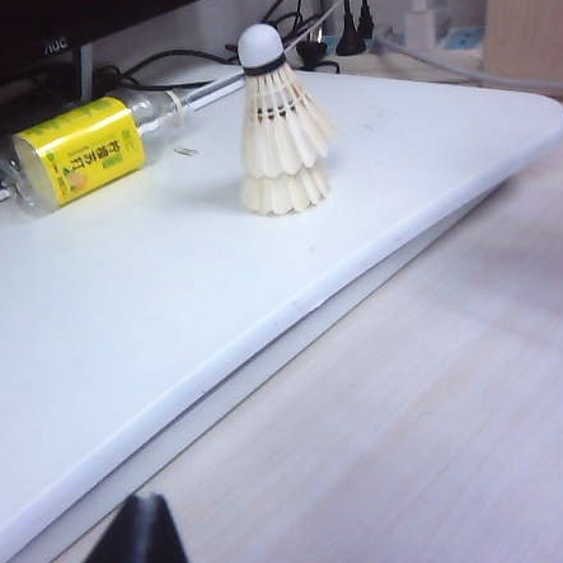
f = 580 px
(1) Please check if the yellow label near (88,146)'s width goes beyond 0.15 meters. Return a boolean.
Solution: False
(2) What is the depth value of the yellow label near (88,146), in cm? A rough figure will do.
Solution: 44 centimeters
